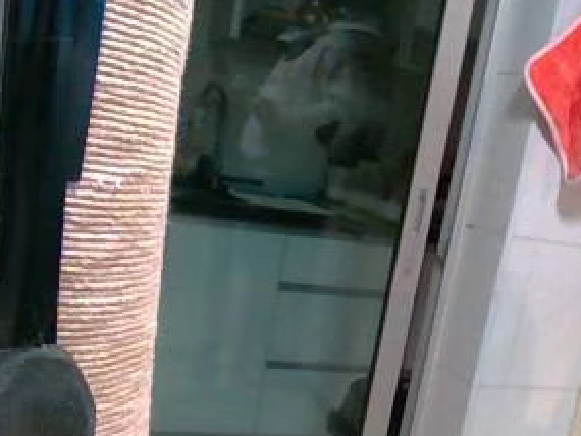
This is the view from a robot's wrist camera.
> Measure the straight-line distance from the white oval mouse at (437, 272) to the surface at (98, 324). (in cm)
White oval mouse not found
